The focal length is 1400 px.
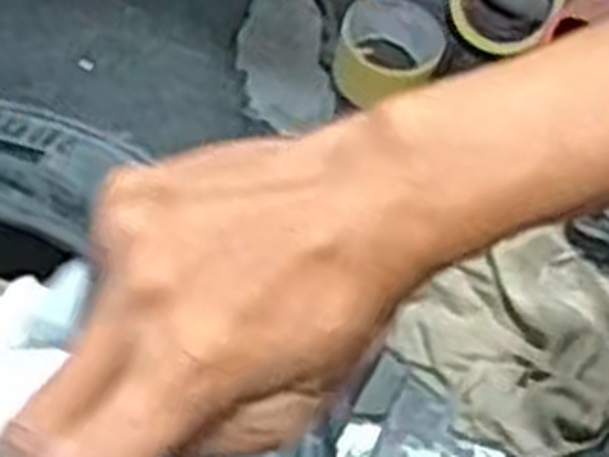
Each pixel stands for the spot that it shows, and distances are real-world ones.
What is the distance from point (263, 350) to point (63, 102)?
2.587ft

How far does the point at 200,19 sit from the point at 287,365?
83.4cm

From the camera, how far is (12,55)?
1.159 meters

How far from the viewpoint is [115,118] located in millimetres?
1128

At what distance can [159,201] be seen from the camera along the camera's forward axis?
40.2cm

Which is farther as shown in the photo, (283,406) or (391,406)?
(391,406)

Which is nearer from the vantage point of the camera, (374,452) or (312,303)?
(312,303)

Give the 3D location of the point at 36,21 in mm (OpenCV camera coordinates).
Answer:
(-227, -175, 1187)

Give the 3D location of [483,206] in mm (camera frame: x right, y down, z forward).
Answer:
(53, -6, 414)

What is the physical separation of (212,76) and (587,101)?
2.503 feet

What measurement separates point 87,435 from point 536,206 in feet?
0.481

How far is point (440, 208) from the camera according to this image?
414 mm

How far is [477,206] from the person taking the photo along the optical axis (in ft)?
1.358

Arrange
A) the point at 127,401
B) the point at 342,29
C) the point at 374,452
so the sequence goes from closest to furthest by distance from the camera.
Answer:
the point at 127,401
the point at 374,452
the point at 342,29

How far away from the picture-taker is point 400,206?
0.413 meters

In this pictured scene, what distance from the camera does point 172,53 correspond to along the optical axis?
1.171 metres

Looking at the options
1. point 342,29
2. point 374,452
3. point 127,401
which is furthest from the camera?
point 342,29

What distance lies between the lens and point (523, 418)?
942 mm

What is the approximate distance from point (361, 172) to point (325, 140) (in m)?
0.018

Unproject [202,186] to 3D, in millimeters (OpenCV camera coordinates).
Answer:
(-30, -12, 407)

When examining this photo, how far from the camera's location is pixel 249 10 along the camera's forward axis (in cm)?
120.5

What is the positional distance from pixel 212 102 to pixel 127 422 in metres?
0.780
